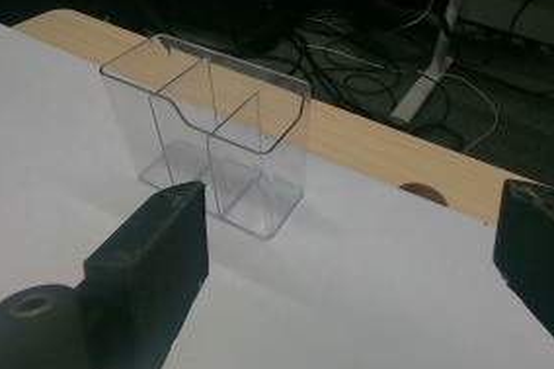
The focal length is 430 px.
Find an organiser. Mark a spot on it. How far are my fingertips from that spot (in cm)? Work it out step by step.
Where the fingertips would meet: at (346, 205), depth ≈ 11.2 cm
Organiser: at (211, 112), depth ≈ 32.0 cm
Forward = object depth - fingertip depth = 32.0 - 11.2 = 20.8 cm
Right of the fingertips ≈ -8.5 cm
Down from the fingertips ≈ -5.8 cm
Straight-line distance = sqrt(forward^2 + right^2 + down^2) = sqrt(20.8^2 + (-8.5)^2 + (-5.8)^2) = 23.2 cm
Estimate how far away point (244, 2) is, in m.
1.53
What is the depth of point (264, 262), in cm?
29.6
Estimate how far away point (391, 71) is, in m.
1.67
